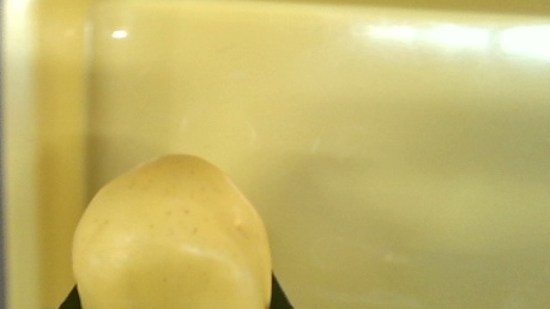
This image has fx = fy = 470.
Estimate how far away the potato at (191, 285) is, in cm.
12.7
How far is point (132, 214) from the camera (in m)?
0.122
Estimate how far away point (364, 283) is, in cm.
21.6
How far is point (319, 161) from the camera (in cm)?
21.0
